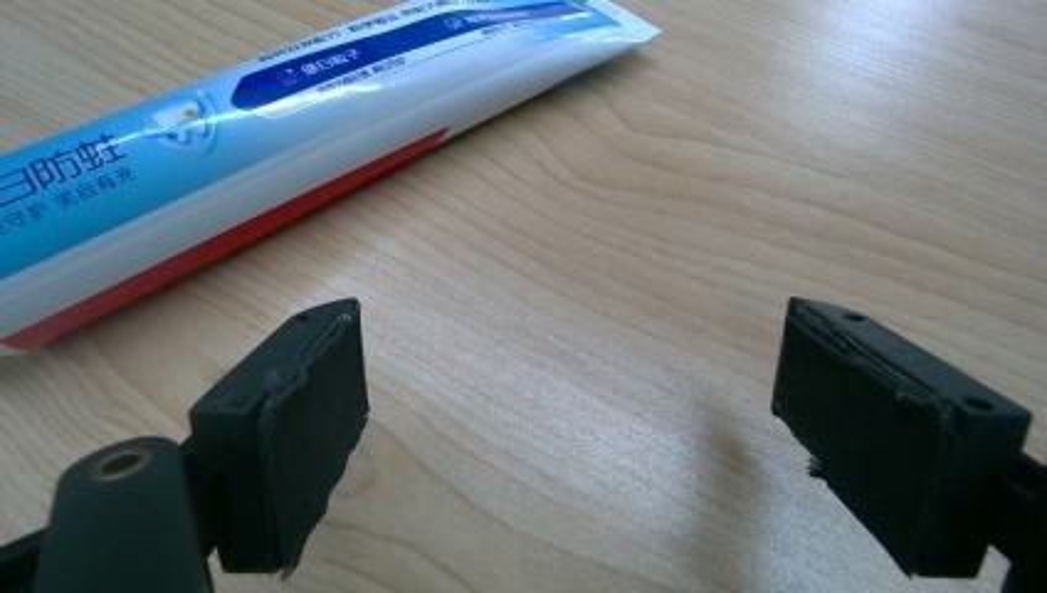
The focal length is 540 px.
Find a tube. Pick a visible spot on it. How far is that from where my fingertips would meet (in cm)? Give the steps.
Where the fingertips would meet: at (565, 327), depth: about 11.2 cm
Tube: at (248, 137), depth: about 12.1 cm
Ahead = object depth - fingertip depth = 12.1 - 11.2 = 0.9 cm
Right of the fingertips: about -7.1 cm
Down from the fingertips: about -4.3 cm
Distance = sqrt(ahead^2 + right^2 + down^2) = sqrt(0.9^2 + (-7.1)^2 + (-4.3)^2) = 8.3 cm
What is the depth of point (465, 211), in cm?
14.6
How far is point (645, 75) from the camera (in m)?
0.172
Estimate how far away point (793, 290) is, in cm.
13.3
